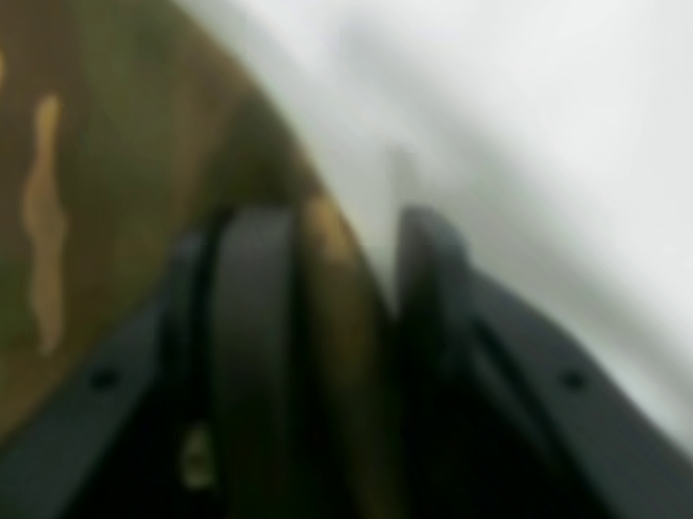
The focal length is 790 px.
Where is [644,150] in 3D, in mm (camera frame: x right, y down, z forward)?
(43, -16, 116)

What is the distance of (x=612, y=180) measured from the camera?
11.8cm

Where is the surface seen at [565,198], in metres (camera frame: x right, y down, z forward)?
(0.033, -0.009, 0.120)

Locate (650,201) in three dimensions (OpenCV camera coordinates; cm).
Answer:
(4.4, -0.8, 11.7)

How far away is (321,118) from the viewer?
0.428 feet

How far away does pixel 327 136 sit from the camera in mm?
130

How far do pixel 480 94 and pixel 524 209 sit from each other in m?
0.019

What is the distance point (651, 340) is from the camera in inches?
4.66

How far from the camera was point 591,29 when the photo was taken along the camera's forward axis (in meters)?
0.117

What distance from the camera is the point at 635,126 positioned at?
116mm

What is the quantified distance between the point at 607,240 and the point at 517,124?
0.072 feet

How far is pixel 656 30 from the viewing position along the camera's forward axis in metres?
0.114

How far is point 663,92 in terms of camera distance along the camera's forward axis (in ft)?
0.377

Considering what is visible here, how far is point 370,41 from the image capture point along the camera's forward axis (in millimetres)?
127
